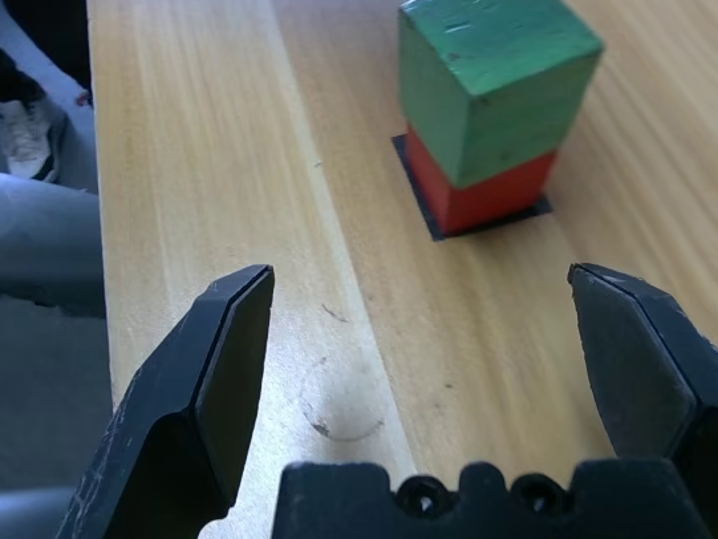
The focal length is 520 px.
**Between the point at x=443, y=408 and the point at x=418, y=185, how far is it (meters)? Round it.**
0.09 m.

**Between the point at x=344, y=121 and the point at x=672, y=45, how far is it (meters)? Round it.**
0.16 m.

**Between the point at x=570, y=359 and the point at x=336, y=185, how far is it (meters)? Round it.**
0.11 m.

**So how far away from us is the point at x=570, y=359 in this picture (meters)? Round it.**
0.17 m.

